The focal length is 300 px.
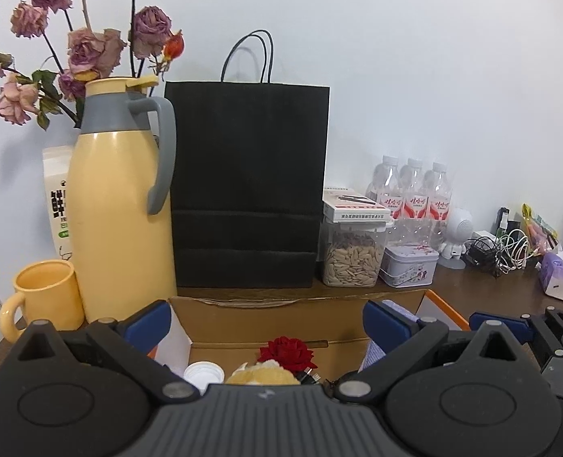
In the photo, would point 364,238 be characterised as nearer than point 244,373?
No

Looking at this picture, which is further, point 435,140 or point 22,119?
point 435,140

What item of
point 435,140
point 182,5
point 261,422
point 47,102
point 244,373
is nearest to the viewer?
point 261,422

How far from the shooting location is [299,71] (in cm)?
51.4

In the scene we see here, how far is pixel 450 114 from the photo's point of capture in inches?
22.68

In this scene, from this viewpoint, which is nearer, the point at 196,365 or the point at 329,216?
the point at 196,365

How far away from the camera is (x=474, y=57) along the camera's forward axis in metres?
0.537

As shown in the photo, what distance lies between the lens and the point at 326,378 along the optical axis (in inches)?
11.97

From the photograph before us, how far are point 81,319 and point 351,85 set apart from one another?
61.1 centimetres

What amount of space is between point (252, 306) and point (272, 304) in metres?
0.023

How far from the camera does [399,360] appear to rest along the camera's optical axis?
71 millimetres

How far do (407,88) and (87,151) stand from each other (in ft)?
1.941

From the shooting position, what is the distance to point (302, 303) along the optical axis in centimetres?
33.8

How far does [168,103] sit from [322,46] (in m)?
0.375

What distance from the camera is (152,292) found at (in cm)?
34.0

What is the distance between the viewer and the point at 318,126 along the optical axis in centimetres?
43.1

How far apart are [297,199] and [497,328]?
0.398m

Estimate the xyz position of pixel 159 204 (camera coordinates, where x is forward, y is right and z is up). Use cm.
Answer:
(30.8, -13.2, 2.6)

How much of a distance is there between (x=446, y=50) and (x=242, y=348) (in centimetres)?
72.4

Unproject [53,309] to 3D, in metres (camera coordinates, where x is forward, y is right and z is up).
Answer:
(0.288, -0.283, -0.102)

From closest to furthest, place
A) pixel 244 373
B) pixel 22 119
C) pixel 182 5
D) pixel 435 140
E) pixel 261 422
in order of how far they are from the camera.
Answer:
pixel 261 422, pixel 244 373, pixel 22 119, pixel 182 5, pixel 435 140

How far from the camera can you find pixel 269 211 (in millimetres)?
469

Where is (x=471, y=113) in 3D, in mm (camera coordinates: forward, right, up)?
(581, 460, 274)
